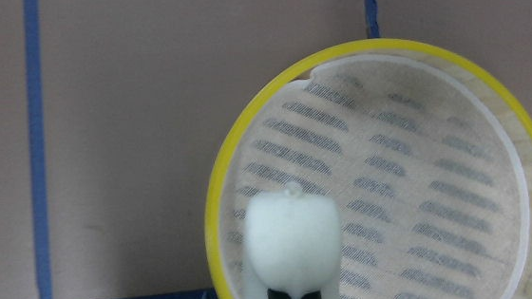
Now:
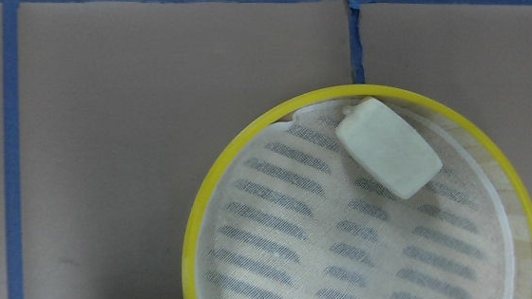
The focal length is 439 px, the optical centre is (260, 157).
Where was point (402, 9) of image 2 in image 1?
out of view
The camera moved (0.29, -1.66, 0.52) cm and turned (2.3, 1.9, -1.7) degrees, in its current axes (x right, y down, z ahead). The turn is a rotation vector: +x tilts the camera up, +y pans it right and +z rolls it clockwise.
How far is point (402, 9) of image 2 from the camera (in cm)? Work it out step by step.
In image 1: out of view, so can't triangulate
Depth by eye ≈ 34.4 cm
